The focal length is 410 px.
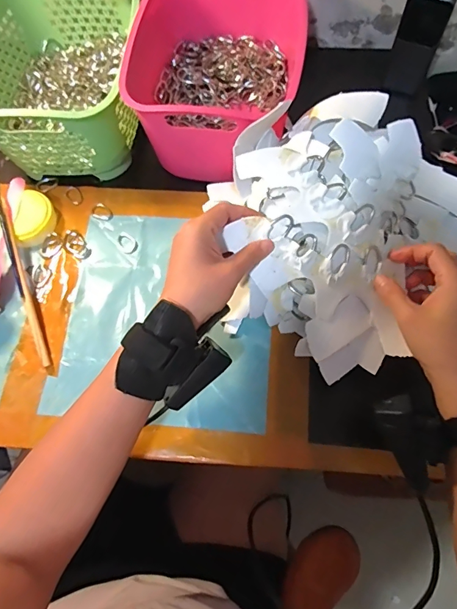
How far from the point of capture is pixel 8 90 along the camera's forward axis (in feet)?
1.851

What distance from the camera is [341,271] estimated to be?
39.2 centimetres

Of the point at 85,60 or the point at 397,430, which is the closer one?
the point at 397,430

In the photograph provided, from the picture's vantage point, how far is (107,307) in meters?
0.490

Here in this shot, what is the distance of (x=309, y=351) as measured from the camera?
0.405 m

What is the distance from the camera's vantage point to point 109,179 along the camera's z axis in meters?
0.560

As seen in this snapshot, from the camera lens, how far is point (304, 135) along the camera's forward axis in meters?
0.399

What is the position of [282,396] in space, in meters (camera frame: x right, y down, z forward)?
(0.058, 0.098, 0.436)

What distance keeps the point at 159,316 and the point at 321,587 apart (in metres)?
0.334

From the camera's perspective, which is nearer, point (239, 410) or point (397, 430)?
point (397, 430)

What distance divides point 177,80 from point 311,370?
42.7 cm

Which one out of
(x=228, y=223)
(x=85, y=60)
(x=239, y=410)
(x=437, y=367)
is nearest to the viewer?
(x=437, y=367)

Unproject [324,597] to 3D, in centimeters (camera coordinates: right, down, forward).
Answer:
(9.9, 30.1, 42.5)

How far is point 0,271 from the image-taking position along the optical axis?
504mm

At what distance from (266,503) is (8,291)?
404mm

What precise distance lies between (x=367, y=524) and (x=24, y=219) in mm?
1015

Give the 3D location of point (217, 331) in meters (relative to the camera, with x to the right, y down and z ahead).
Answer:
(-0.012, 0.030, 0.462)

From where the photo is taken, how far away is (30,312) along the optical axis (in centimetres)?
48.1

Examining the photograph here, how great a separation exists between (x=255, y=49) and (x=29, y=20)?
31.1 centimetres

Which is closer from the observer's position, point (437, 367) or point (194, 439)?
point (437, 367)

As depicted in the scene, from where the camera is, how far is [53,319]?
484 mm

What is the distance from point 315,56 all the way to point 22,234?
0.508 meters

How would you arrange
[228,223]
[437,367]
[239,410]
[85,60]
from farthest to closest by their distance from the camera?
1. [85,60]
2. [239,410]
3. [228,223]
4. [437,367]
